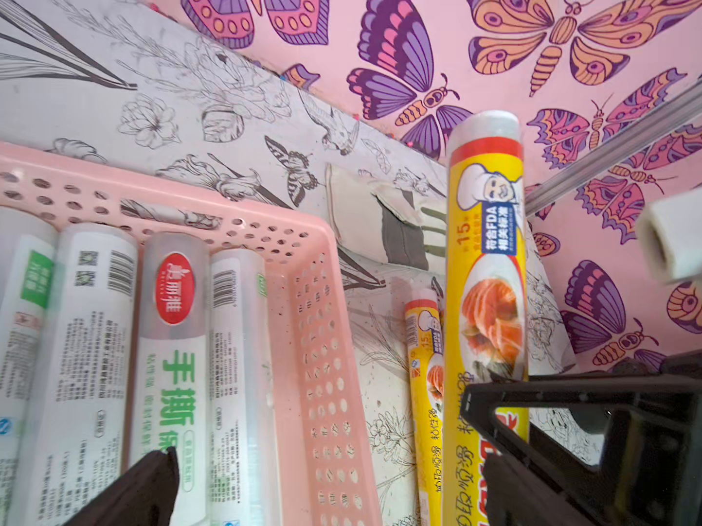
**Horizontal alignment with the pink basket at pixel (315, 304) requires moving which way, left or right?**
left

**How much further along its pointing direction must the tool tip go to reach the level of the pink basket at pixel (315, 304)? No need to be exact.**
about 19 cm

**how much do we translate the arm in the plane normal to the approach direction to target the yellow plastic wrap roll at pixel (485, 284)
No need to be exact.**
7 cm to the right / 2 cm up

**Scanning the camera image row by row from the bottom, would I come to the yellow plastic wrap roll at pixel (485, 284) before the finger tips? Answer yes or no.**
no

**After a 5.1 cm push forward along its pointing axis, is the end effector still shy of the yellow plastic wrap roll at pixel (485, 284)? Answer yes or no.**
yes

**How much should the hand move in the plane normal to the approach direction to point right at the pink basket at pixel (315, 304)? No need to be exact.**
2 cm to the left / 6 cm down

